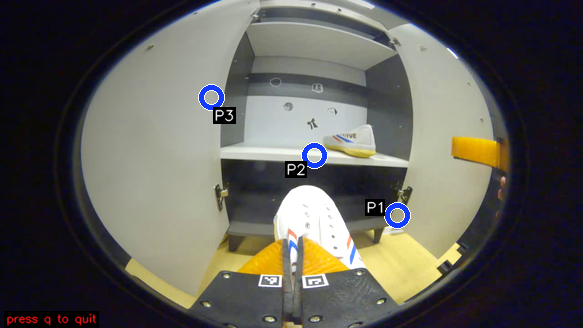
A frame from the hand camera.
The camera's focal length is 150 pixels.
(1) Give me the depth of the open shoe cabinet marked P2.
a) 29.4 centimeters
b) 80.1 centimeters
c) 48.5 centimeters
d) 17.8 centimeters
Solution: a
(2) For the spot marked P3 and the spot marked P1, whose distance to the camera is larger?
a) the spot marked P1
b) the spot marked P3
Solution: a
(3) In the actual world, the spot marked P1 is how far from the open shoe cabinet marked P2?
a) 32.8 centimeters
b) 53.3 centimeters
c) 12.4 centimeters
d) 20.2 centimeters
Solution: a
